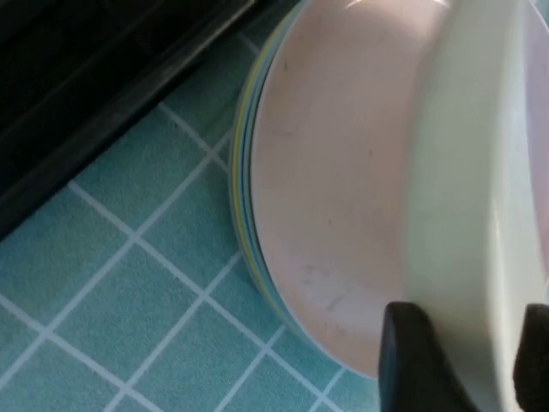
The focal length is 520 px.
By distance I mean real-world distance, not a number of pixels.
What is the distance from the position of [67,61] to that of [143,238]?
7.8cm

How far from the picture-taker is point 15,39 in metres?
0.204

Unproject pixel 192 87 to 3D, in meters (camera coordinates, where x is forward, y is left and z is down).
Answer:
(0.238, 0.038, -0.056)

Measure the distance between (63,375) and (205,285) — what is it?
0.068 m

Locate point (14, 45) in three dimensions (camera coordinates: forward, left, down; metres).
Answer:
(0.204, 0.102, -0.064)

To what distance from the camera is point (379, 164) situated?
27.0cm

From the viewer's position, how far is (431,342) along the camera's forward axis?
9.4 cm

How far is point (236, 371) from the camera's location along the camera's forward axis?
0.244 m

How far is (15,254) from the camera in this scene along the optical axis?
0.207 m

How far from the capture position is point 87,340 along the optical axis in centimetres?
21.7

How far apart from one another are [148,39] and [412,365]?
18.7 centimetres

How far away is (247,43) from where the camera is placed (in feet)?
0.822

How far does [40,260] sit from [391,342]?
0.161m

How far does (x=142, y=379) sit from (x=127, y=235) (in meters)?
0.063

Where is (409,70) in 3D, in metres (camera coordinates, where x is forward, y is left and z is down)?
(0.277, -0.070, -0.074)

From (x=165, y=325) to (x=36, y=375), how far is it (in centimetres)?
5.4

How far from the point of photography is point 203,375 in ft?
0.779

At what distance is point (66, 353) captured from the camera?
214 mm
